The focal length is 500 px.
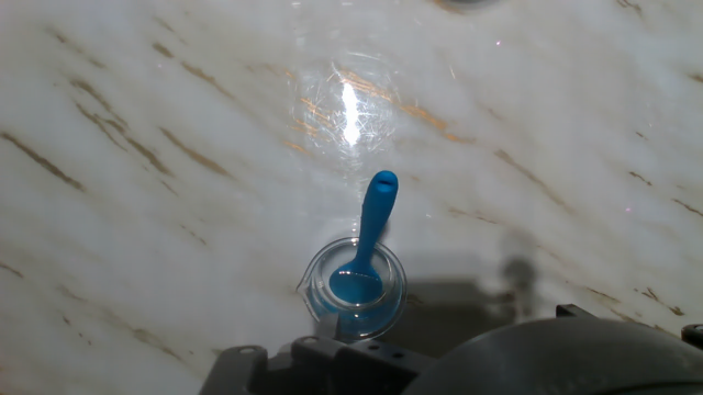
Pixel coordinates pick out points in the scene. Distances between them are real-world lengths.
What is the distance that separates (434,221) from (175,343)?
24.5 centimetres

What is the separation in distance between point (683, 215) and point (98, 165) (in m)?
0.498

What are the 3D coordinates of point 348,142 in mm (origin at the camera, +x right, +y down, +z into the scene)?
(-8, -49, 422)

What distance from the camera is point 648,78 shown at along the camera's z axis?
42.1cm

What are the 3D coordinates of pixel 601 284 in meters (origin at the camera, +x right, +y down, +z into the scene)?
(0.206, 0.072, 0.424)

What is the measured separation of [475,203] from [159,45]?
0.980 ft

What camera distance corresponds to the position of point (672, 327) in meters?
0.424

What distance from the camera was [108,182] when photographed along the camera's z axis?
42.3cm

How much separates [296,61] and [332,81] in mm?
35

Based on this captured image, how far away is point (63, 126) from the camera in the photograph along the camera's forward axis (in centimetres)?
42.3

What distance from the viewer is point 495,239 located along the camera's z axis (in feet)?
1.390

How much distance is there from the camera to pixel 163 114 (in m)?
0.422

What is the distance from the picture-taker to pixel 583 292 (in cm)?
42.4

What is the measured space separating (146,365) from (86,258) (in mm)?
105

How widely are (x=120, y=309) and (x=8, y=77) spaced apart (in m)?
0.220

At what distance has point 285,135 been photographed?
42.2 cm

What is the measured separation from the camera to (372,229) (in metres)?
0.304

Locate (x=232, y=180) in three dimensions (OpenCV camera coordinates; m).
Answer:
(-0.107, -0.016, 0.423)
